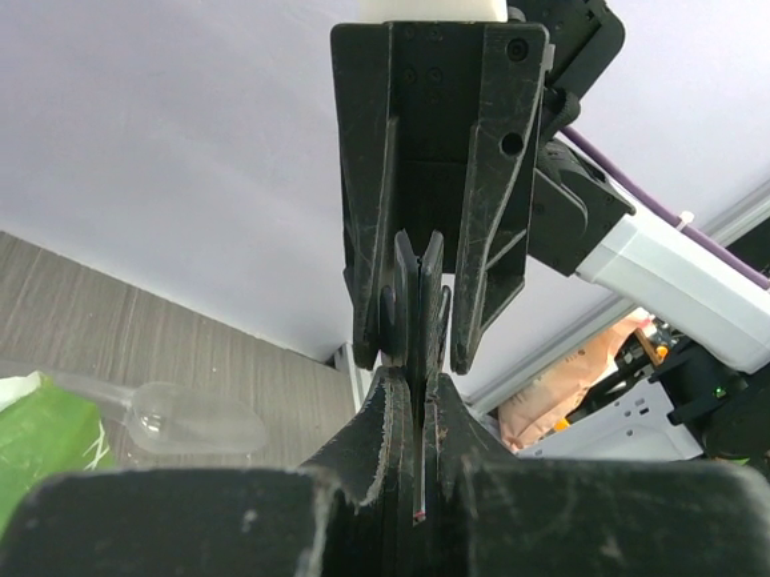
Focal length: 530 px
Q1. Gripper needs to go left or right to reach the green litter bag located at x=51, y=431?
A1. left

